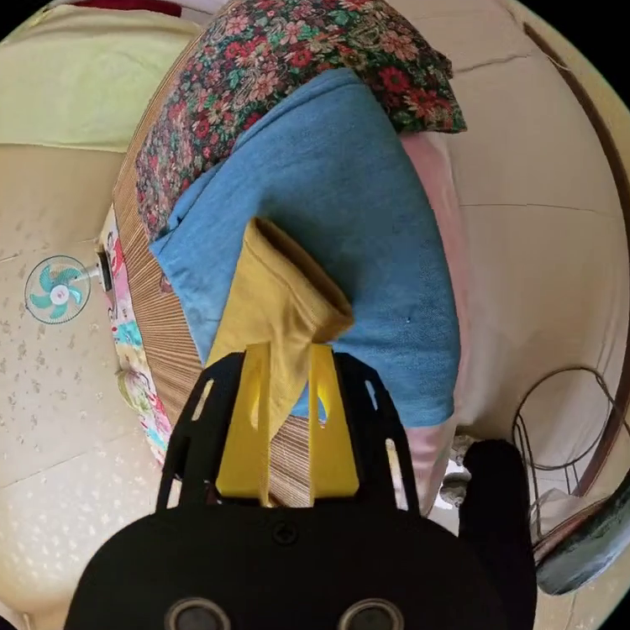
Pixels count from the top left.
please estimate depth for the surface at (368, 518)
Use a full sentence.
From the lens, the surface at (368, 518) is about 4.1 centimetres away.

So how far away from us is the surface at (238, 207) in this picture? Use a full sentence.
Seen from the camera, the surface at (238, 207) lies at a depth of 19.9 centimetres.

So how far away from us is the surface at (196, 453) in this picture? Use a full sentence.
Along the camera's viewing axis, the surface at (196, 453) is 5.7 centimetres out.

Could you work out the distance between the surface at (242, 212) and the surface at (337, 438)? Use a full sentence.
The surface at (337, 438) lies at a distance from the surface at (242, 212) of about 20.0 centimetres.

Judge whether the surface at (242, 212) lies more than 10 centimetres away from the camera. Return a boolean.
true

How far is the surface at (337, 438) from where the picture was taken? Use a full sentence.
The distance from the camera to the surface at (337, 438) is 6.9 centimetres.

Q: distance between the surface at (291, 527) and the surface at (196, 453)? Use a full sentence.
The 3D distance between the surface at (291, 527) and the surface at (196, 453) comes to 3.8 centimetres.

